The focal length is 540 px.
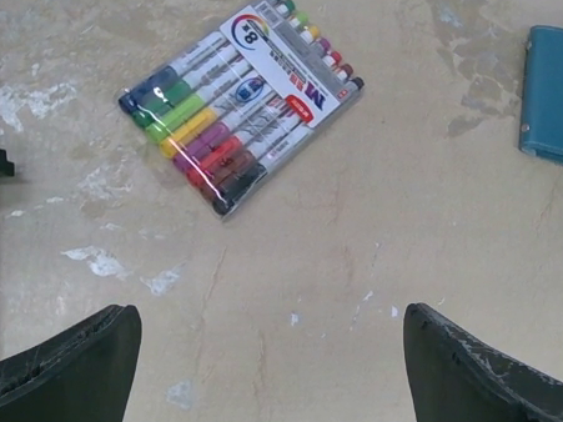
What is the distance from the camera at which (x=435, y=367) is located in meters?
0.113

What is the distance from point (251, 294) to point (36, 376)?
0.260 metres

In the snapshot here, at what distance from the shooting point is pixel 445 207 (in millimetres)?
390

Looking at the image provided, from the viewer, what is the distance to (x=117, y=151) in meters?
0.346

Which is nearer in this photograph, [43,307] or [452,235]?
[43,307]

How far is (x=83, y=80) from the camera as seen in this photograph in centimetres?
35.0

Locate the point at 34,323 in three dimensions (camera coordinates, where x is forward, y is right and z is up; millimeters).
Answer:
(316, -145, -66)

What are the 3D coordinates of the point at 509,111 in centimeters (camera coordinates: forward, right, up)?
(41.8, 18.0, 7.8)

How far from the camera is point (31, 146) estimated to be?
335 mm

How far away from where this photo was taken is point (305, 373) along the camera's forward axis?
0.345 m

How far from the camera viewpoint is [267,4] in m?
0.375

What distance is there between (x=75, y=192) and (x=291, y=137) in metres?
0.141

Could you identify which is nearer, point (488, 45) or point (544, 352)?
point (544, 352)

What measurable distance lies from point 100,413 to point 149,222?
0.233 m

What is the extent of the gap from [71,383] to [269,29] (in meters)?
0.312

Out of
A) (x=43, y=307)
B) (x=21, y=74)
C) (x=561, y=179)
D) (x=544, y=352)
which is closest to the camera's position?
(x=43, y=307)

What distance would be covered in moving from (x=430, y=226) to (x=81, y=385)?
0.316m

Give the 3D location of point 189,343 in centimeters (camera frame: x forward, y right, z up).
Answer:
(33.3, -5.7, -8.3)

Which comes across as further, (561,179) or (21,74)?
(561,179)

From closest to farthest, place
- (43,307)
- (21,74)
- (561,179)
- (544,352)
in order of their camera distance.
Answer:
(43,307)
(21,74)
(544,352)
(561,179)

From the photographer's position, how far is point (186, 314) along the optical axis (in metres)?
0.336

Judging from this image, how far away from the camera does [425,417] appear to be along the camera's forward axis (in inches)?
4.80

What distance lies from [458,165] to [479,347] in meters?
0.312
